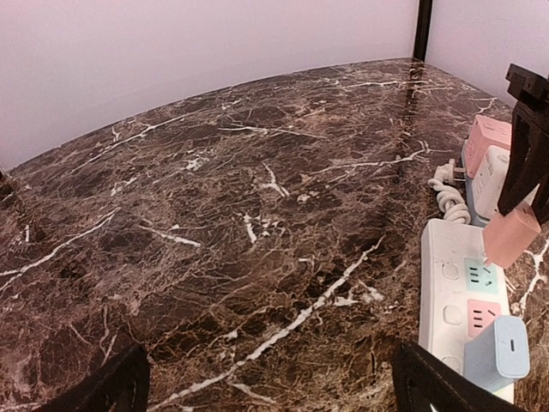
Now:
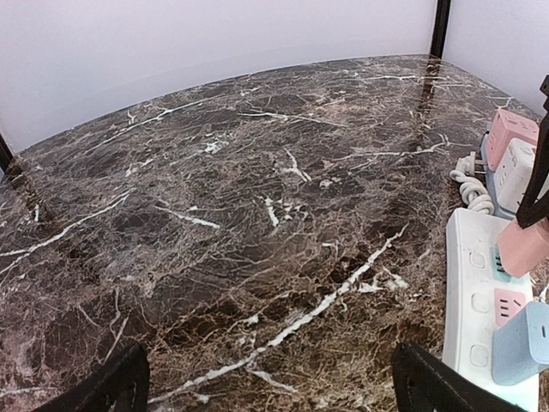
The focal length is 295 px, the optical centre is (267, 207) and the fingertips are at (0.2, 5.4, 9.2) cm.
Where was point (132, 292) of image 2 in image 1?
[119, 310]
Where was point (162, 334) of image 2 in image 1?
[148, 350]
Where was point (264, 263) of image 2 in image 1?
[243, 279]
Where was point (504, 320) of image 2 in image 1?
[478, 331]
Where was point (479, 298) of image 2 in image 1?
[451, 310]
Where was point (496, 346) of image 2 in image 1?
[468, 357]
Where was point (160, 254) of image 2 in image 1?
[145, 273]
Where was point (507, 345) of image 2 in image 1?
[479, 356]
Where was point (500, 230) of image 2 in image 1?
[475, 238]
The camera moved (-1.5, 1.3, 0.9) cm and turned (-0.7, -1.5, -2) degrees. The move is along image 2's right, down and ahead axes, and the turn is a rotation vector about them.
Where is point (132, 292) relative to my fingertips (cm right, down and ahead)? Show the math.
Same point in image 1: (119, 310)
Lens distortion: too large to triangulate
Estimated depth ≈ 23.5 cm
Right of the camera ≈ -11.9 cm
Down from the camera ≈ 7.5 cm
From the fingertips = (right, down, depth) − fingertips = (-11.9, 7.5, 23.5) − (0.2, 5.4, 9.2) = (-12.1, 2.1, 14.3) cm
Between the fingers? no
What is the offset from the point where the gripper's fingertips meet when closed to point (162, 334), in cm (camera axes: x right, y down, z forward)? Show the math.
Same point in image 1: (148, 350)
Lens distortion: too large to triangulate
Estimated depth ≈ 20.7 cm
Right of the camera ≈ -8.2 cm
Down from the camera ≈ 10.0 cm
From the fingertips = (right, down, depth) − fingertips = (-8.2, 10.0, 20.7) − (0.2, 5.4, 9.2) = (-8.4, 4.6, 11.5) cm
Between the fingers? no
